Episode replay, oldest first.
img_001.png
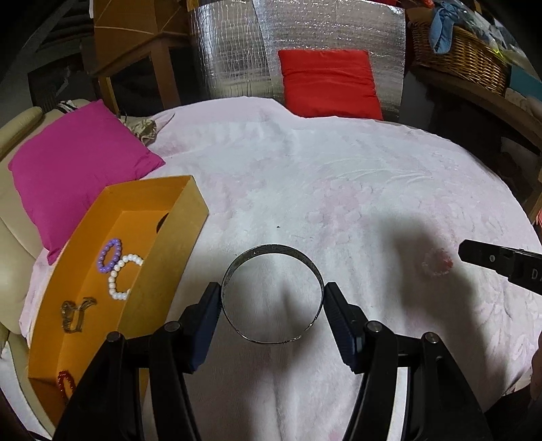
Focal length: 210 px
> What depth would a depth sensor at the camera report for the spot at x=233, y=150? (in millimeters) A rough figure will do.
429
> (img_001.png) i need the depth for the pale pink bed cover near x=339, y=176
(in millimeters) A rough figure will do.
308
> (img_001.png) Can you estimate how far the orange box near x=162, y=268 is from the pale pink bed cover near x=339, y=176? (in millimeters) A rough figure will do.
277
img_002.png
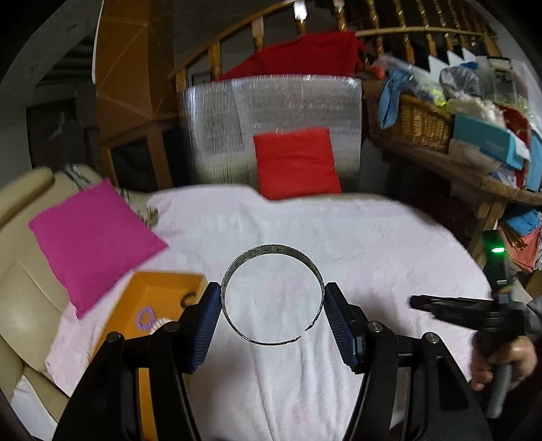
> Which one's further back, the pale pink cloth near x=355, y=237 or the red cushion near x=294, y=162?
red cushion
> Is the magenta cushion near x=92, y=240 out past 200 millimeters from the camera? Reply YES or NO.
YES
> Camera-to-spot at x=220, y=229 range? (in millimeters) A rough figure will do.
690
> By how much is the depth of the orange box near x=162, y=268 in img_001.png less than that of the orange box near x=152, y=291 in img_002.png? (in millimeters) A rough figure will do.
253
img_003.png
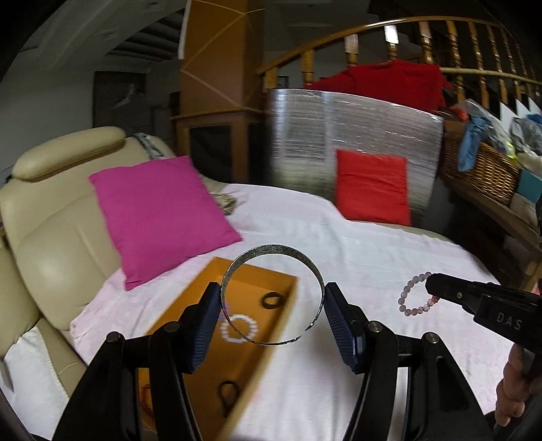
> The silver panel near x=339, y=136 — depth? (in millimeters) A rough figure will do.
983
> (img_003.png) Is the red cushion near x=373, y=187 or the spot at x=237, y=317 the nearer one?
spot at x=237, y=317
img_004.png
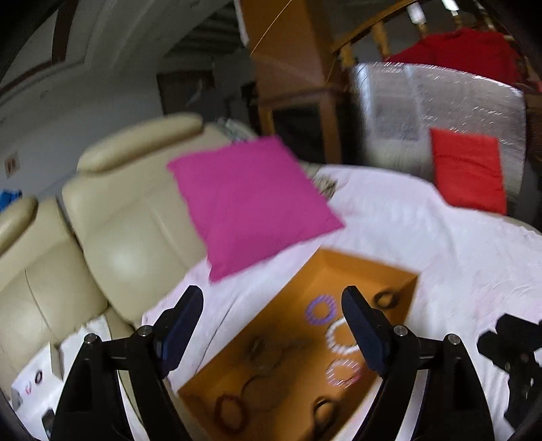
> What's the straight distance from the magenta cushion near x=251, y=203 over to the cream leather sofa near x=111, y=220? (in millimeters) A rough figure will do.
379
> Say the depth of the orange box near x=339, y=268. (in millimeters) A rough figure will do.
384
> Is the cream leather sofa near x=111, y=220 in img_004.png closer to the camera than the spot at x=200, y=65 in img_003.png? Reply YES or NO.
YES
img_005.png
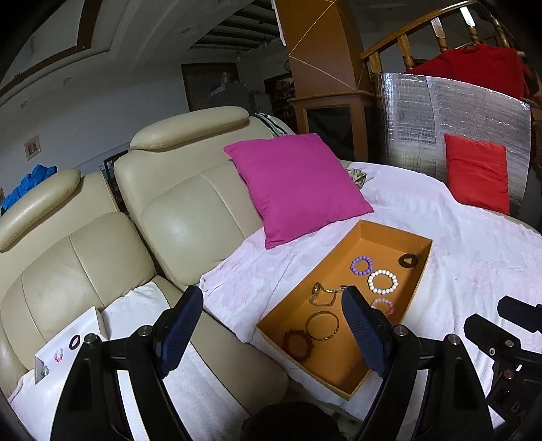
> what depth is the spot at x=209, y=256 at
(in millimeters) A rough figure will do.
552
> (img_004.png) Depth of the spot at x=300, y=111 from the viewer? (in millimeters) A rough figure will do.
858
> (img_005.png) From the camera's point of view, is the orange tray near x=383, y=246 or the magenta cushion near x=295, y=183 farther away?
magenta cushion
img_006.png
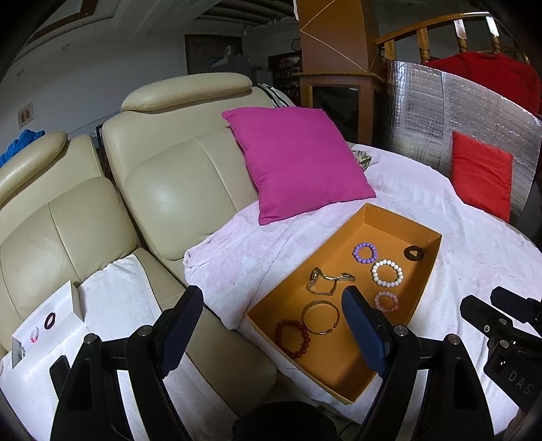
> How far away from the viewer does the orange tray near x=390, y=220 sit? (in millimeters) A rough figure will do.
408
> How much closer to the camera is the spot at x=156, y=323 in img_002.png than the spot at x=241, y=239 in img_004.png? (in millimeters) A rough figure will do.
107
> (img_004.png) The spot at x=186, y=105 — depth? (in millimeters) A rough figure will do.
3433
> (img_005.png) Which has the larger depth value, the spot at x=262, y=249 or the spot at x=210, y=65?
spot at x=210, y=65
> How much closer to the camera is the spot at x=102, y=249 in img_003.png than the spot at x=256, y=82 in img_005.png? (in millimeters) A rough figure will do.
3573
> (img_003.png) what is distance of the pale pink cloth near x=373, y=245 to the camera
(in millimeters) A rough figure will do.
629
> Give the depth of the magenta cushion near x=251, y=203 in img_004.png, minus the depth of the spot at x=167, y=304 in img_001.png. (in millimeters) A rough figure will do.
299
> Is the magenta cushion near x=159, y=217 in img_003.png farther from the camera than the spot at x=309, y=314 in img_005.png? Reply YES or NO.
YES
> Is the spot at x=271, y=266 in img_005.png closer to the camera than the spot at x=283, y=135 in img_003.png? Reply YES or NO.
YES
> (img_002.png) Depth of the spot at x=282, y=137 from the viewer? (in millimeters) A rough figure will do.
996
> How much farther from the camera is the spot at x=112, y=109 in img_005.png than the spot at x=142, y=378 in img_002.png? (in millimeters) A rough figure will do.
2005
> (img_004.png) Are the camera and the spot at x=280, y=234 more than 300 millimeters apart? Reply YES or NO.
YES
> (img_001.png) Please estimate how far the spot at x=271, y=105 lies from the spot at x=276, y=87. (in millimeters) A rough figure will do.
415
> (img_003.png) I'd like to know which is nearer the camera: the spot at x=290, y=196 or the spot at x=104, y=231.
spot at x=104, y=231
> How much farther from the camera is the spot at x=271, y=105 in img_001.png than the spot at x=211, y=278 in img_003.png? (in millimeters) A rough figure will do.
92
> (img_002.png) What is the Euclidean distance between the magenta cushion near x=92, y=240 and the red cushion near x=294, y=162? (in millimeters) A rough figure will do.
899
